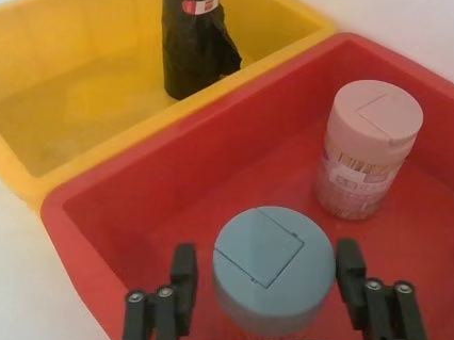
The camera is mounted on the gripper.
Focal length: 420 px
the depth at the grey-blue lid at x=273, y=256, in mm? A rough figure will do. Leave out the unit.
171
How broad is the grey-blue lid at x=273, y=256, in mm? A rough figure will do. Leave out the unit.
49
